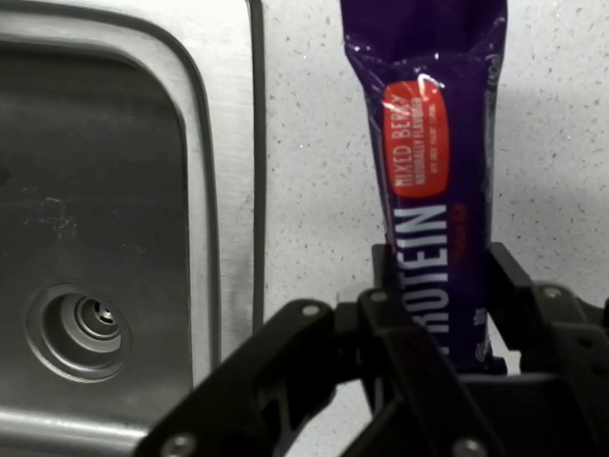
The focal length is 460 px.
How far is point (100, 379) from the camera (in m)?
0.506
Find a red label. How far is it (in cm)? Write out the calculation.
Position in the image: (416, 124)
Edges: (413, 80), (419, 197)
Apparent span = √((419 - 413)² + (197 - 80)²) = 117 px
Real span ≈ 3.4 cm
Distance from the camera = focal length × real span / apparent span = 460 × 3.4 / 117 = 13.4 cm
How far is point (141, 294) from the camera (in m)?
0.463
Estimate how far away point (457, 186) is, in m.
0.140
